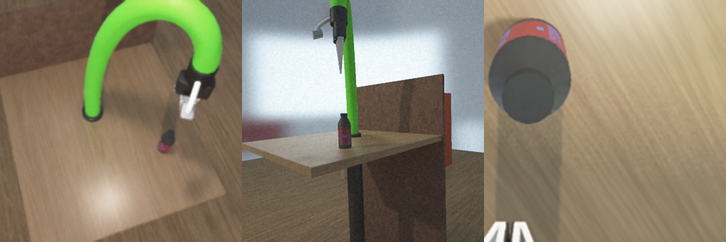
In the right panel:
Estimate the true distance between the bottle at (530, 71) and pixel (695, 129). Report lengths in cm. No need to be exact. ~21 centimeters.
Identify the one closer to the camera: the bottle at (530, 71) or pixel (621, 169). The bottle at (530, 71).
depth from camera for pixel (621, 222)
Report lengths in cm. No need to be exact. ~50 centimeters.
Find the real distance, not the image one, between pixel (621, 169) and pixel (621, 222). Report lengths in cm. No need to be exact. ~5 centimeters.
camera to pixel (695, 129) distance pls
Report lengths in cm. No need to be exact. ~48 centimeters.
